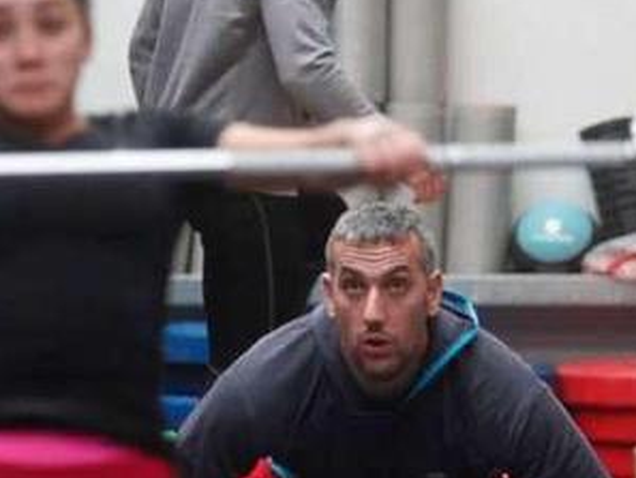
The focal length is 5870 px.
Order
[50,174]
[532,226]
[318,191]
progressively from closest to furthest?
[50,174] → [318,191] → [532,226]

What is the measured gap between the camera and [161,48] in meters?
10.3

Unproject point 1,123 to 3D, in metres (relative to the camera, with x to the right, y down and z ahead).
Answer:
(-0.32, -0.12, 6.00)

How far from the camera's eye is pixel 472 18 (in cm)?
1422

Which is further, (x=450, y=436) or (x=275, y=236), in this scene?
(x=275, y=236)

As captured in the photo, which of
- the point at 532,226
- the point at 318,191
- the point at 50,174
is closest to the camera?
the point at 50,174

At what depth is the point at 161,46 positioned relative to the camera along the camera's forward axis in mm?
10321

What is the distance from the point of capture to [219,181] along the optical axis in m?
5.97

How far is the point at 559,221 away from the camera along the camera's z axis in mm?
13784

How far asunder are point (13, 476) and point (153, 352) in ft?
0.91

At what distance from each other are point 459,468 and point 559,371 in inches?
210

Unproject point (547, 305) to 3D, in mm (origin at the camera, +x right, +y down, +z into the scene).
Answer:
(551, 160, 14110)

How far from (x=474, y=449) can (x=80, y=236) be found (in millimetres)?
2214

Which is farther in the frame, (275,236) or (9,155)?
(275,236)

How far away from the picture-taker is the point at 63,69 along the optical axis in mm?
5869

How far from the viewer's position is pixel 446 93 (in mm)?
14102

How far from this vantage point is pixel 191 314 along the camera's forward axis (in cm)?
1357

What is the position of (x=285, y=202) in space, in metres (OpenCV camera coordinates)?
(-0.06, -0.06, 10.21)

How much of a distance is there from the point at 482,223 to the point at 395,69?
42 cm

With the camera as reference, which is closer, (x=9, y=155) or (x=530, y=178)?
(x=9, y=155)

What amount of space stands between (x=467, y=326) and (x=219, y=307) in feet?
7.15

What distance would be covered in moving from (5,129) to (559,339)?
8.36 metres

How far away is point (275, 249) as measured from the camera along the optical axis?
10.2 m
